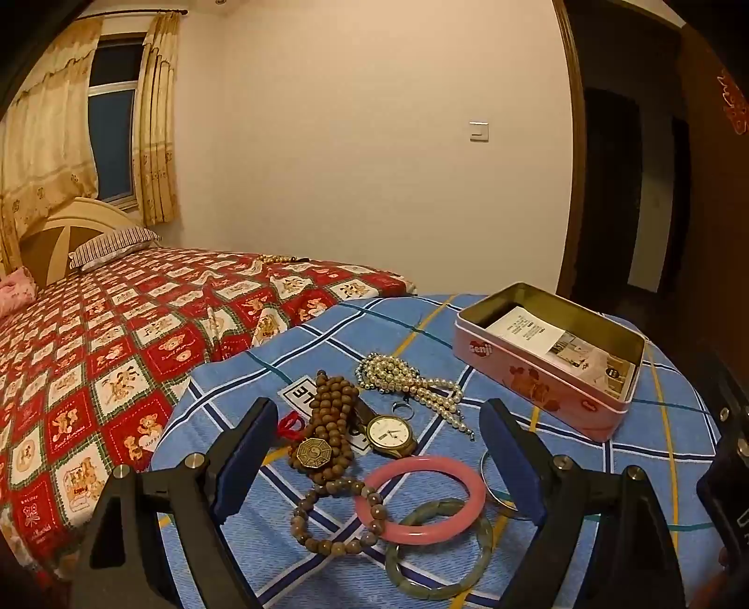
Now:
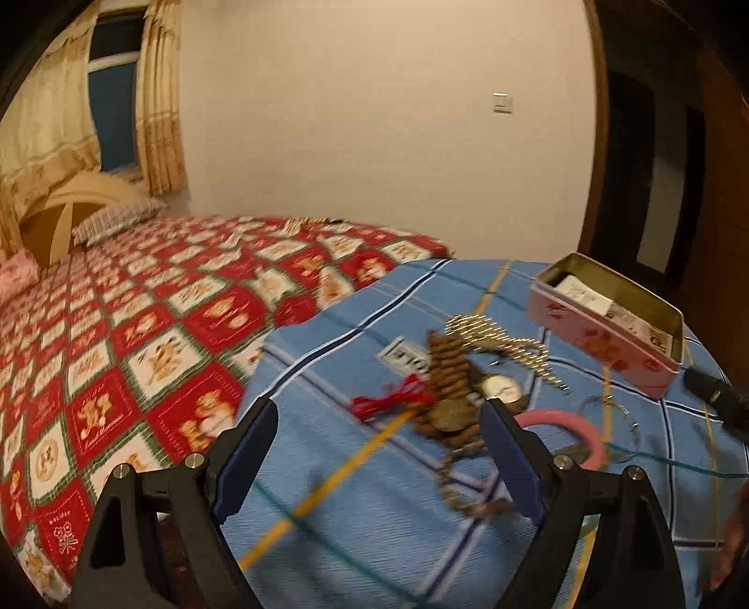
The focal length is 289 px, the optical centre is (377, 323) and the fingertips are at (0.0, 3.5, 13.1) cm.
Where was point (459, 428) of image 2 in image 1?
[318, 466]
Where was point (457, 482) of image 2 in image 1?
[314, 515]
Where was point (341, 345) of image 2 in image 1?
[248, 382]
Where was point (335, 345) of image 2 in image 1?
[243, 381]
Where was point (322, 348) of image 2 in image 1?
[230, 383]
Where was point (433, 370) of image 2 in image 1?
[313, 410]
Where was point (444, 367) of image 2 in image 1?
[323, 407]
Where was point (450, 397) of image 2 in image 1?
[321, 436]
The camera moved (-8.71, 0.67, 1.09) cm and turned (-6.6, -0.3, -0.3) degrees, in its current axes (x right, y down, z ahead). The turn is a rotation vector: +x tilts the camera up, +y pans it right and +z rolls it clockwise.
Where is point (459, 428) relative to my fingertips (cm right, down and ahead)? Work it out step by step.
Same point in image 1: (318, 466)
Lens distortion: too large to triangulate
Estimated depth ≈ 16.3 cm
Right of the camera ≈ 5.0 cm
Down from the camera ≈ 6.4 cm
Offset = (right, down, depth) - fingertips = (5.0, 6.4, 16.3) - (0.0, 3.5, 13.1) = (5.0, 2.9, 3.2) cm
Between the fingers? no
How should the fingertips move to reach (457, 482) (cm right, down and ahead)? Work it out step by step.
Same point in image 1: (314, 515)
Lens distortion: too large to triangulate
Estimated depth ≈ 15.1 cm
Right of the camera ≈ 4.8 cm
Down from the camera ≈ 9.6 cm
Offset = (right, down, depth) - fingertips = (4.8, 9.6, 15.1) - (0.0, 3.5, 13.1) = (4.8, 6.1, 2.0) cm
Between the fingers? no
